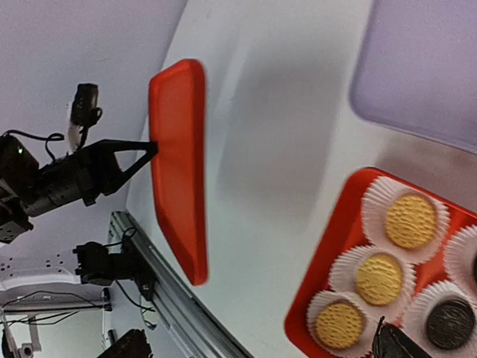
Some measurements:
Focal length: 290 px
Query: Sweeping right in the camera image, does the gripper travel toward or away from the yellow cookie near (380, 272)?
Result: toward
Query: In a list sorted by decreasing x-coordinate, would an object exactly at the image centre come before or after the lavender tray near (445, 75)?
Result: after
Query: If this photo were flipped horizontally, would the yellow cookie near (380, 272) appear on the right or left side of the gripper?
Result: left
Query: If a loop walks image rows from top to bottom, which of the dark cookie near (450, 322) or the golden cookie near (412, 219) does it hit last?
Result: the dark cookie
